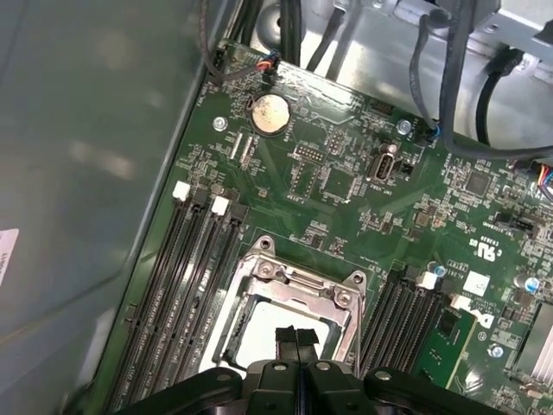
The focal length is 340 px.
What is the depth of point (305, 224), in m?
0.193
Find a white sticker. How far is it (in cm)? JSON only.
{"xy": [477, 283], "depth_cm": 19.8}
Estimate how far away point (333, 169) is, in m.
0.191
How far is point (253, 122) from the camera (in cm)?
18.4
